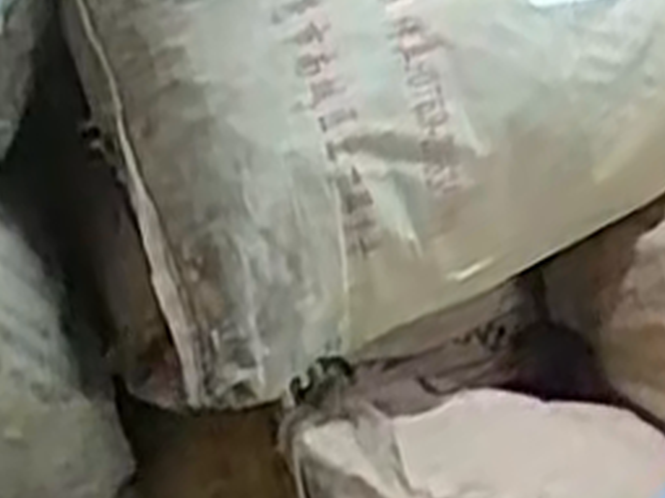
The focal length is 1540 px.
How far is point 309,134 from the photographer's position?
3.508 ft

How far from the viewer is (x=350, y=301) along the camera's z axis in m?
1.103

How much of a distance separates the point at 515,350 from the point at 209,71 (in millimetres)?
426

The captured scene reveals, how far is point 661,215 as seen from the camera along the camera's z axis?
1229 mm

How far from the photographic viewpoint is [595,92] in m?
1.157

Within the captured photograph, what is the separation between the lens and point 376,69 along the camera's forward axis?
42.53 inches

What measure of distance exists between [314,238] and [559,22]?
0.258 meters

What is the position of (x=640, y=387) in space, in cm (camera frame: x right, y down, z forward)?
(25.1, 11.3, 123.7)

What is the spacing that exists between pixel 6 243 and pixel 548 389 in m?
0.466

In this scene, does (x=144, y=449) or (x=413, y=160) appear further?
(x=144, y=449)

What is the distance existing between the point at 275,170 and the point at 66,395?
0.293 metres

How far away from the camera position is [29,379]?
1201 mm

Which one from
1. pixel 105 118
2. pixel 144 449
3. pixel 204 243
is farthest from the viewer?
pixel 144 449

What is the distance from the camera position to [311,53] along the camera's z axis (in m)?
1.075

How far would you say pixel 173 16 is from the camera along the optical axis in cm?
107.3

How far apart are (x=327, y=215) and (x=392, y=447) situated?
0.192 meters

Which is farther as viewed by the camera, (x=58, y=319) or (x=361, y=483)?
(x=58, y=319)

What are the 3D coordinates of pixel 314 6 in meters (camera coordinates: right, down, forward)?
(-0.012, -0.170, 1.090)

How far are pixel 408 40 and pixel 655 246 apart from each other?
0.950ft

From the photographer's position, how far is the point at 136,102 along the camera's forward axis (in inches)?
43.22

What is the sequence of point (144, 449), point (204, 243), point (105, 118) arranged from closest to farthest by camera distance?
point (204, 243), point (105, 118), point (144, 449)

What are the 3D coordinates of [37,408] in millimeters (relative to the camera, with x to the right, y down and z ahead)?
(-228, 124, 1218)

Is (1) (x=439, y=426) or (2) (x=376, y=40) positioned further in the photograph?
(1) (x=439, y=426)
